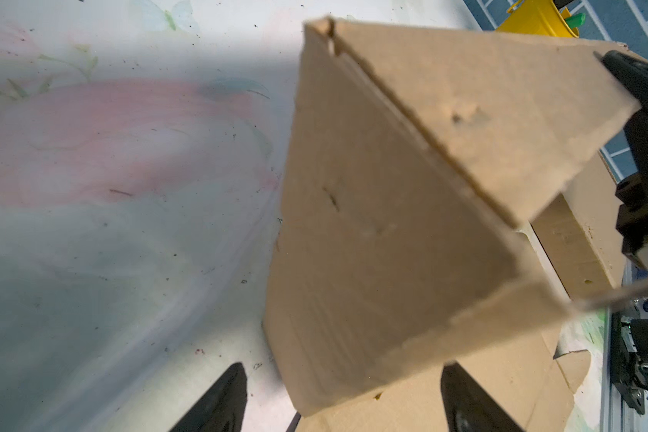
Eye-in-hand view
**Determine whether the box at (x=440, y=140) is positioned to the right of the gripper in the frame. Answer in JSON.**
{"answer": true}

